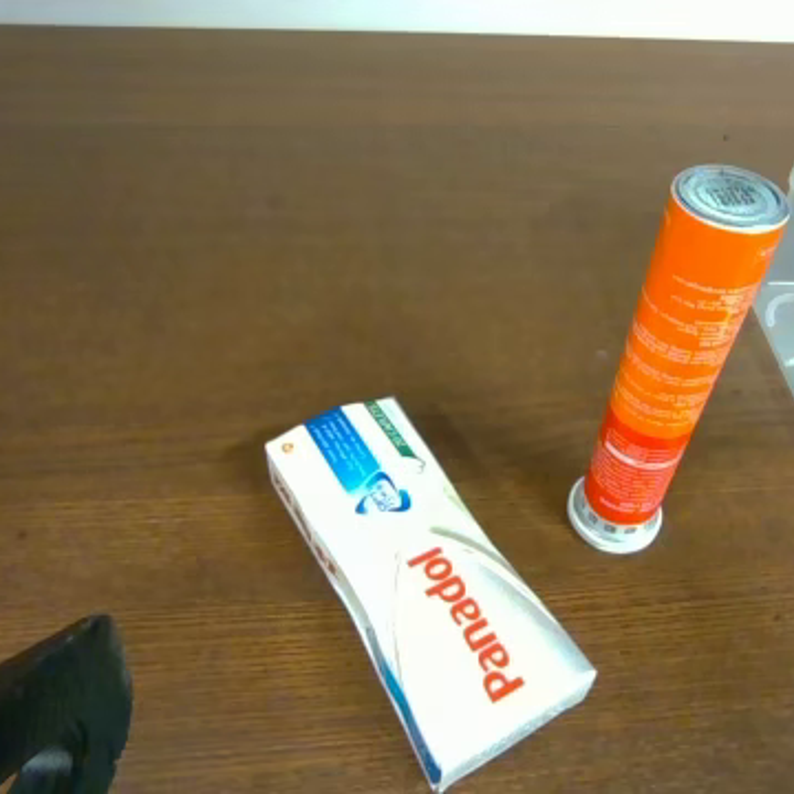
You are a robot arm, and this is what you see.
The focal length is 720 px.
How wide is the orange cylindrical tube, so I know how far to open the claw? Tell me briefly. 26 mm wide.
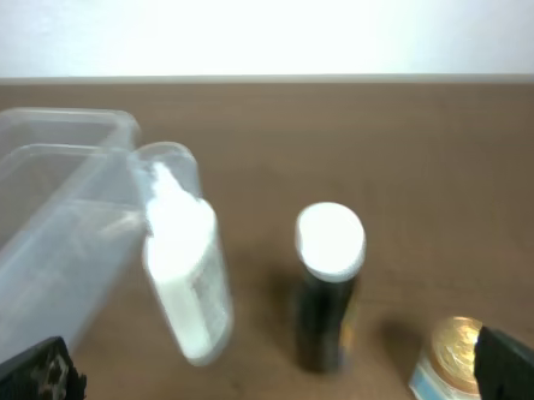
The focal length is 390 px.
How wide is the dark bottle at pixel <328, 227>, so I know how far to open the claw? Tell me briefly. 28 mm wide.
